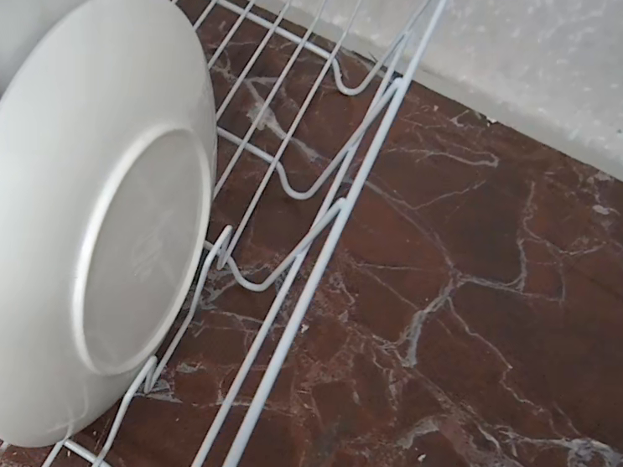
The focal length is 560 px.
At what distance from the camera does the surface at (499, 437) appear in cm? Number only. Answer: 39.0
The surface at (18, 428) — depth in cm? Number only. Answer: 20.5
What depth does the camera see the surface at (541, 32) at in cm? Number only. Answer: 53.1
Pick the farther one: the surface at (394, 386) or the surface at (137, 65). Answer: surface at (394, 386)
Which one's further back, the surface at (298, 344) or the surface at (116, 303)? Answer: surface at (298, 344)
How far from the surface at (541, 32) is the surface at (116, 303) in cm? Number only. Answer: 42.0
